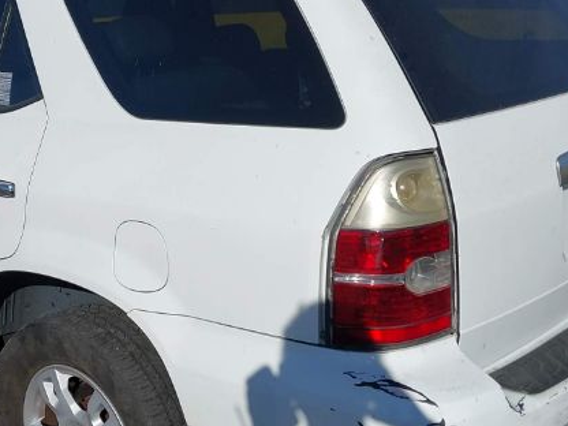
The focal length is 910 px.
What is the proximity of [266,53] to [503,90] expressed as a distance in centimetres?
59

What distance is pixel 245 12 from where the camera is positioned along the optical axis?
7.70 ft

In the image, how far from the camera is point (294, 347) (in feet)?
6.79

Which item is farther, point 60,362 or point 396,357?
point 60,362

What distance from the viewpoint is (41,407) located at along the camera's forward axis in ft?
8.78

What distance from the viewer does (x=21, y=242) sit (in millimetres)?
2541

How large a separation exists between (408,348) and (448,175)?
1.29 ft

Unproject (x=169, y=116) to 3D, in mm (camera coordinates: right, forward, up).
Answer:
(-289, 2301, 244)

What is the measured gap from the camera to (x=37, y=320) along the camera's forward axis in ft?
8.47

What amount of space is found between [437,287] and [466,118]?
15.5 inches

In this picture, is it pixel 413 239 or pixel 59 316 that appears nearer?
pixel 413 239

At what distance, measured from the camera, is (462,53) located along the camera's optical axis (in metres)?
2.30

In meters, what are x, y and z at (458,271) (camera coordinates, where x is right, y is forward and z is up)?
(0.39, 2.09, -0.13)

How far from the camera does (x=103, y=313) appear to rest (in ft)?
7.98

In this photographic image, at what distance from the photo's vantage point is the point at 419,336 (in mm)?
2084

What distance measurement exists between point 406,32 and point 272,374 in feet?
2.83

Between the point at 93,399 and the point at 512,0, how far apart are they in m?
1.63

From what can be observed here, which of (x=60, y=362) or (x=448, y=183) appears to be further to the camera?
(x=60, y=362)

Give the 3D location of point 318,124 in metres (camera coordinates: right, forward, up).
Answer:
(0.08, 2.07, 0.20)

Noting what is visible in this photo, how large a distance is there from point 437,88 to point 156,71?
2.42 feet

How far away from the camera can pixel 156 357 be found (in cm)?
233
